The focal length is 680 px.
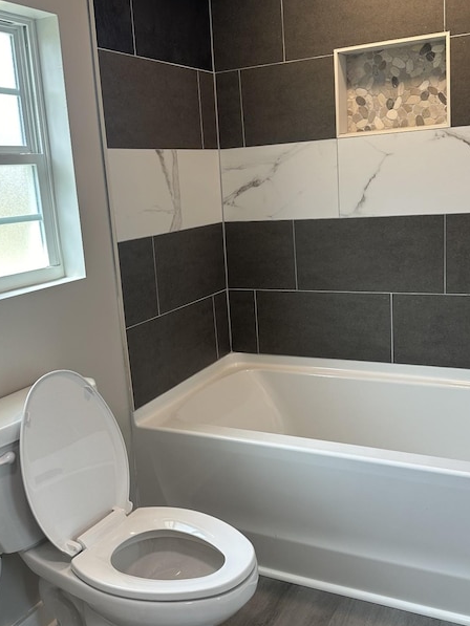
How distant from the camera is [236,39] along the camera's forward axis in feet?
9.62

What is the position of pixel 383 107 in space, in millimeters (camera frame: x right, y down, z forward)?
(612, -847, 2801)

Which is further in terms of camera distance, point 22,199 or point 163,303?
point 163,303

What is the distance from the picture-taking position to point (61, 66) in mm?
2183

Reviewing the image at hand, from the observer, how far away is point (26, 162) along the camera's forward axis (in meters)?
2.18

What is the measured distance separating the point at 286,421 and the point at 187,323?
65 cm

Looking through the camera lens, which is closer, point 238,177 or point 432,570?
point 432,570

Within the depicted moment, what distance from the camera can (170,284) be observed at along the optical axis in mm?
2780

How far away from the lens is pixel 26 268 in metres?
2.25

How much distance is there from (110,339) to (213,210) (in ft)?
2.90

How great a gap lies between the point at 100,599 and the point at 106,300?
3.41 ft

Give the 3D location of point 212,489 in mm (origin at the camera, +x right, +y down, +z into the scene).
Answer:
(-82, 644, 2505)

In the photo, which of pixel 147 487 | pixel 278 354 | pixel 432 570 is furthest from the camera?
pixel 278 354

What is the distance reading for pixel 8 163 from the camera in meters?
2.11

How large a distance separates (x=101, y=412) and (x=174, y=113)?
4.21ft

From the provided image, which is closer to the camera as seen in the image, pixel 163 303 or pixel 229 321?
pixel 163 303

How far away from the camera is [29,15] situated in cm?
214

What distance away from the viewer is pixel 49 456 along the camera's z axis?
1908 mm

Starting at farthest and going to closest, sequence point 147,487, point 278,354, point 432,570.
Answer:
1. point 278,354
2. point 147,487
3. point 432,570

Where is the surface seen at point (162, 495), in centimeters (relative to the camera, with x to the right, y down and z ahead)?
(-28, 70, 263)

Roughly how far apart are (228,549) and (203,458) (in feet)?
2.16

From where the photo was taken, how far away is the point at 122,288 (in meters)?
2.51

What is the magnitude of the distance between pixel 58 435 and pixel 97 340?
512 mm
